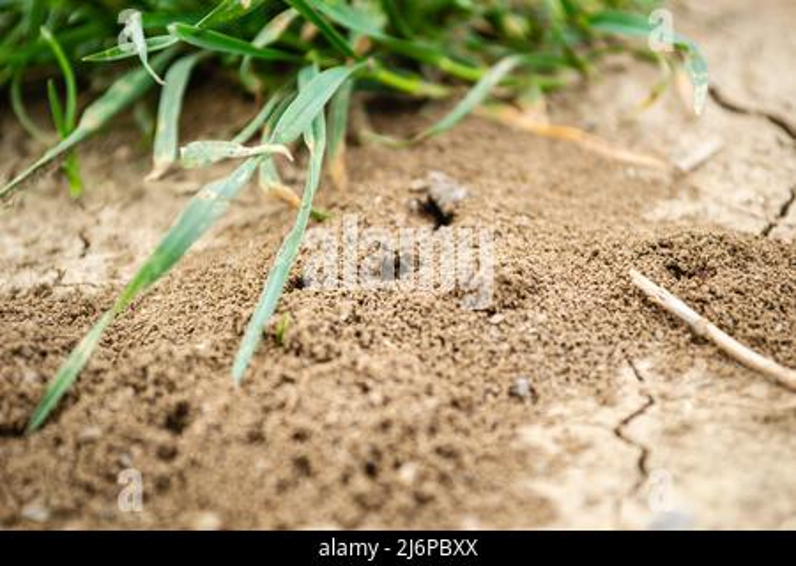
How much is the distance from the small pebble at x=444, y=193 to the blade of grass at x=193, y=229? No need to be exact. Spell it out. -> Eight centimetres.
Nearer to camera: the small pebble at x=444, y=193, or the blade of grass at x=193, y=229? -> The blade of grass.
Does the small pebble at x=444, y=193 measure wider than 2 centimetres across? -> Nope.
